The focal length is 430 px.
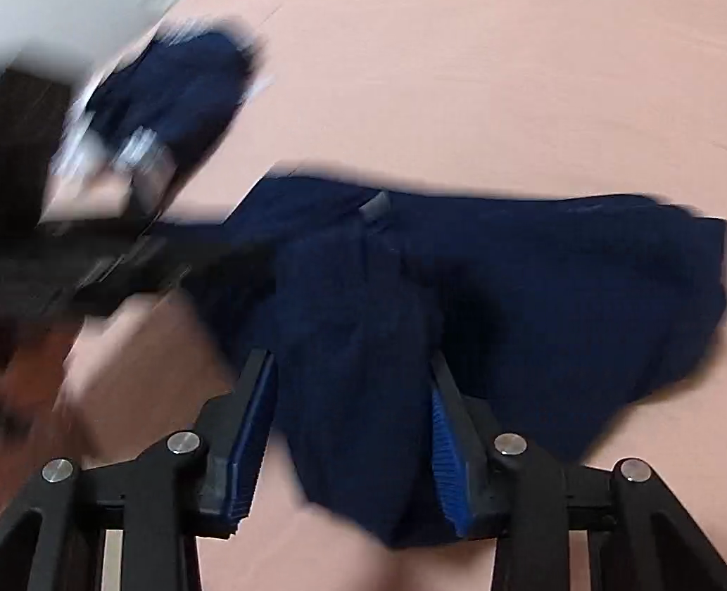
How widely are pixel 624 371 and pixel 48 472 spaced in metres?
0.17

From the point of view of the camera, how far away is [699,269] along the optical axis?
0.13 m

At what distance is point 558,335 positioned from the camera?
146 millimetres

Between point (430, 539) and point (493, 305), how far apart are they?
9.1 cm

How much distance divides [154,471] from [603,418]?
0.463 ft

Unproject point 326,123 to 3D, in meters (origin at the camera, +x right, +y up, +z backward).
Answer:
(-0.026, 0.123, -0.293)

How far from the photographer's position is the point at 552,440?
138mm

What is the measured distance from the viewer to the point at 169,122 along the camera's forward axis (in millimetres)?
338

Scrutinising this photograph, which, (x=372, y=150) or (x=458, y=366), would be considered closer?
(x=458, y=366)

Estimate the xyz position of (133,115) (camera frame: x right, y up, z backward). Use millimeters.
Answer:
(-237, 182, -370)

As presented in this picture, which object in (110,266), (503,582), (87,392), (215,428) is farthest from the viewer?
(87,392)

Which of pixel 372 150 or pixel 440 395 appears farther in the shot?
pixel 372 150

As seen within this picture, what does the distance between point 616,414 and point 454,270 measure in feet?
0.28

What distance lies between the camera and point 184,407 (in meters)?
0.21

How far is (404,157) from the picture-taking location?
0.810 feet

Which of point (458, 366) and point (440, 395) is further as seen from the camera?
point (458, 366)

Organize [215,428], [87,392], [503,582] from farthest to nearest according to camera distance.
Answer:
[87,392] → [215,428] → [503,582]

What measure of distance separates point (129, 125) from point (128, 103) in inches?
1.34

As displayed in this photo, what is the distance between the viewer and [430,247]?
172mm

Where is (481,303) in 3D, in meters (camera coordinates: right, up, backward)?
(0.044, -0.004, -0.160)

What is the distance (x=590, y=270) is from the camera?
150 mm

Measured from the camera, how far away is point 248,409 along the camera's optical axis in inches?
3.66

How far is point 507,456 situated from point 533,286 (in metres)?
0.09
